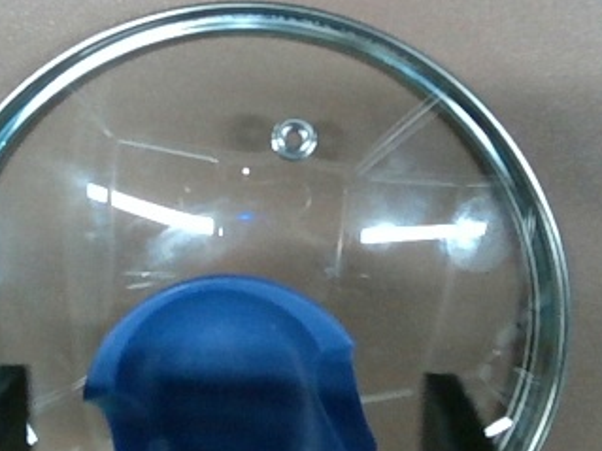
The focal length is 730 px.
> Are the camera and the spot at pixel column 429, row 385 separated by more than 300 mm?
No
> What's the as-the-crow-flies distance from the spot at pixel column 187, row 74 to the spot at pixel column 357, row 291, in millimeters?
Approx. 75 mm
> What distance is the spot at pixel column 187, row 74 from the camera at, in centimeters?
Approx. 18.9 cm
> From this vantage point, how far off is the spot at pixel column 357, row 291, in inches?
Approx. 8.1 in
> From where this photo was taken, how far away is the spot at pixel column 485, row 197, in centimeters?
Approx. 20.0 cm
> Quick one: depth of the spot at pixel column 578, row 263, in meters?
Approx. 0.208 m
